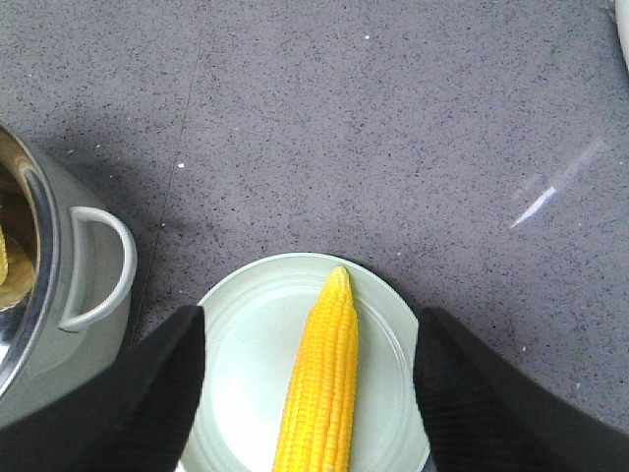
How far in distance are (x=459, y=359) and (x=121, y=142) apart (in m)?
0.42

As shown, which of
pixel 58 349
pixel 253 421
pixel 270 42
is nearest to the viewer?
pixel 58 349

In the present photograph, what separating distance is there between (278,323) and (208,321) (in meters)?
0.05

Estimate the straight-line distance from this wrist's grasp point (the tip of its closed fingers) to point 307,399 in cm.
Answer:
23.0

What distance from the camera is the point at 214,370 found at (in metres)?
0.37

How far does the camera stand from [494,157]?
0.45 m

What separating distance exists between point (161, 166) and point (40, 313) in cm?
20.6

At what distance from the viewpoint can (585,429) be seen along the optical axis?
0.229 ft

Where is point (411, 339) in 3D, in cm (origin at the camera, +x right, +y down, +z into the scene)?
(7.5, 9.0, 36.9)

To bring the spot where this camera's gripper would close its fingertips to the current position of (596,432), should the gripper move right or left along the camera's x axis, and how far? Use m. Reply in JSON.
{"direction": "right", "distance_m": 0.040}

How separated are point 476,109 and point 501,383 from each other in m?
0.42

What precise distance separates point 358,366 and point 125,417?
31.9 cm

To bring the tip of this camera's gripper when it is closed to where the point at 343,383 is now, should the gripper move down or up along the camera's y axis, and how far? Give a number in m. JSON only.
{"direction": "down", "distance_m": 0.081}

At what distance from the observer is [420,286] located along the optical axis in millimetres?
407

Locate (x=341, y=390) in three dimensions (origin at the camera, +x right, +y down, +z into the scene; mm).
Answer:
(20, 116, 333)

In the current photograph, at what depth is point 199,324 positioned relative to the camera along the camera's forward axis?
10.9cm

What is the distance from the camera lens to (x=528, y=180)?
0.44 m

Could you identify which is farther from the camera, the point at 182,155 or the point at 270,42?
the point at 270,42

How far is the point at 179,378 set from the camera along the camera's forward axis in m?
0.10

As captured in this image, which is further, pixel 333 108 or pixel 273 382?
pixel 333 108

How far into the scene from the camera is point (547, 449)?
2.50 inches

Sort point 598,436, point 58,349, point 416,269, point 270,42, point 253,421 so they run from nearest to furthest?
point 598,436
point 58,349
point 253,421
point 416,269
point 270,42

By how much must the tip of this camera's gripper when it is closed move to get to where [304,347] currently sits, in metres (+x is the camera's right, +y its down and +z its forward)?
(-0.006, 0.062, 0.233)

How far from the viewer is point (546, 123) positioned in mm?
462

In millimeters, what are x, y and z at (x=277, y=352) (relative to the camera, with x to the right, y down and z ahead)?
(-27, 102, 379)

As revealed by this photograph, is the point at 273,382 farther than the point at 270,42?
No

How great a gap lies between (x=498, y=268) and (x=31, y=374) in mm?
345
